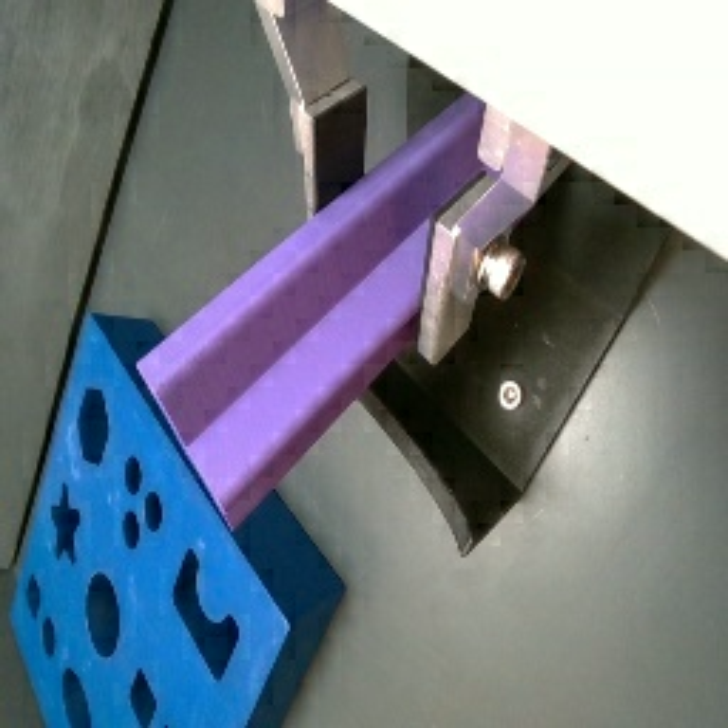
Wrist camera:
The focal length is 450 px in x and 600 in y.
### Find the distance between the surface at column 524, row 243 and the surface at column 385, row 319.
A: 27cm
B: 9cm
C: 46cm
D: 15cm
B

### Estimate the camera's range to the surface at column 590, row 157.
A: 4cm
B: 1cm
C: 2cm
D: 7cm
D

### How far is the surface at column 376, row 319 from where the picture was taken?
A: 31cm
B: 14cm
B

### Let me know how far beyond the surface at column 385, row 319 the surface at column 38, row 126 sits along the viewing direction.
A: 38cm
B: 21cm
B

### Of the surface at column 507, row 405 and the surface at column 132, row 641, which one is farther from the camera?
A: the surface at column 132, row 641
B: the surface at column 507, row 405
A

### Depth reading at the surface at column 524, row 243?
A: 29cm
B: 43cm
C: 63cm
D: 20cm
D

